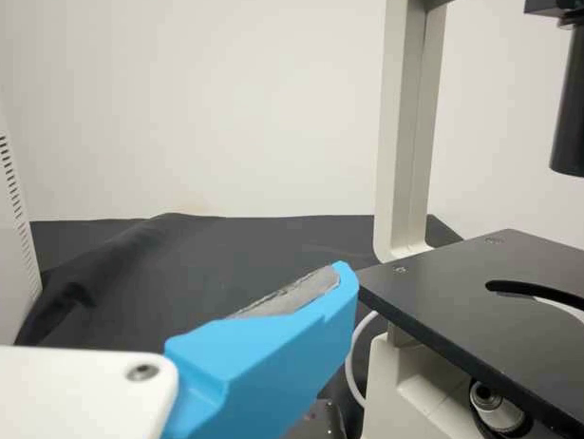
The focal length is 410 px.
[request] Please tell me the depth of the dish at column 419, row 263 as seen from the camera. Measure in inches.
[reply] I can't spot any dish.
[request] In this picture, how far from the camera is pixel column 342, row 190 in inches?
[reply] About 34.7 inches.
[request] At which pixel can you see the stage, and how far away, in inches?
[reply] column 494, row 308, 10.7 inches
